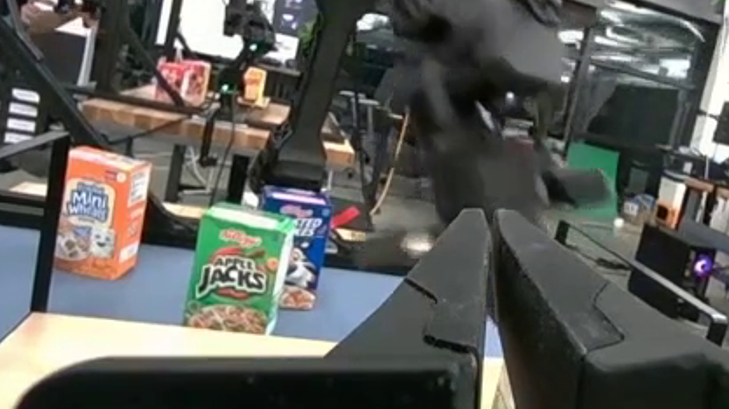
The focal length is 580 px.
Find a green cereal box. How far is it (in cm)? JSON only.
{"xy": [245, 236], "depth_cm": 48.3}
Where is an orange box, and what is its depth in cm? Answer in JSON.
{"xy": [105, 175], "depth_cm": 56.8}
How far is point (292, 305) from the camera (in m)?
0.61
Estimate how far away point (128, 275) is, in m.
0.60
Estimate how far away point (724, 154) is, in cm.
385.6
